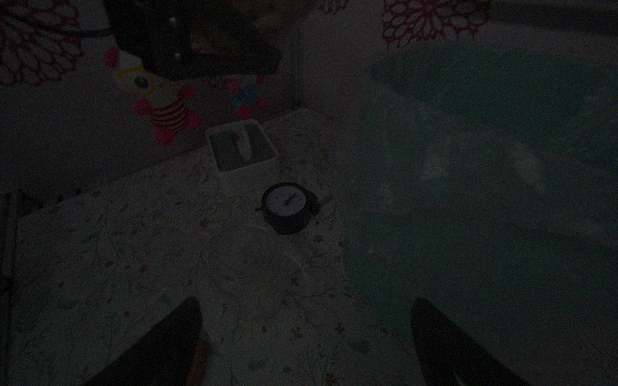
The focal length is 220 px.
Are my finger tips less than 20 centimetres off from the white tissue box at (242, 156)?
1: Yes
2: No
2
